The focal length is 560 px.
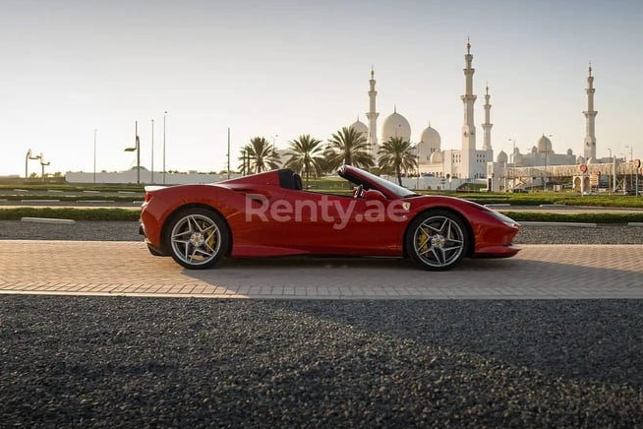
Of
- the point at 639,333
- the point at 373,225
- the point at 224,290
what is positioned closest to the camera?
the point at 639,333

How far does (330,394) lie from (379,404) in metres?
0.25

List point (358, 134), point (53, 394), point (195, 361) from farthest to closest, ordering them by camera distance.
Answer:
point (358, 134) > point (195, 361) > point (53, 394)

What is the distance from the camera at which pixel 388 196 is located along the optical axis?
6593 mm

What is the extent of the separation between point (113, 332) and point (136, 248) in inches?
197

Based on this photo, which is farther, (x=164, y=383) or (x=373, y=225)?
(x=373, y=225)

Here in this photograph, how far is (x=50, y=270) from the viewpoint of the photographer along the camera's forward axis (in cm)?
648

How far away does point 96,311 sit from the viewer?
173 inches

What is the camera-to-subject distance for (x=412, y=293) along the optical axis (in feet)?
17.1

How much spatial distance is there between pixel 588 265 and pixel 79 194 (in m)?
31.8

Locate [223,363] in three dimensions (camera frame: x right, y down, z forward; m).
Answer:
(-0.54, 0.82, 3.08)

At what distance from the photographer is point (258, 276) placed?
6177 millimetres

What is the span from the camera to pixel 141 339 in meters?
3.57

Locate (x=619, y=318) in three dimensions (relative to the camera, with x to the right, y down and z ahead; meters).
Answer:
(2.25, 0.78, 4.19)

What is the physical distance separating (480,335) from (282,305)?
1.69 meters

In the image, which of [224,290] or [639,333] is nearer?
[639,333]

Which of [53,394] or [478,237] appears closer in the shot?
[53,394]

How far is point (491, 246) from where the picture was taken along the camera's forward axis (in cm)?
658

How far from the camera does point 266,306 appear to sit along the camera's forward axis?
4.63 meters

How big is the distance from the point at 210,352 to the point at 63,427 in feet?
3.56

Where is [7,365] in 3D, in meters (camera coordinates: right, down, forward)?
(-1.69, 0.81, 3.04)

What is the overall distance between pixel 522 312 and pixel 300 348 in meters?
2.02

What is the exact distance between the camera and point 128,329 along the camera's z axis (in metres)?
3.84
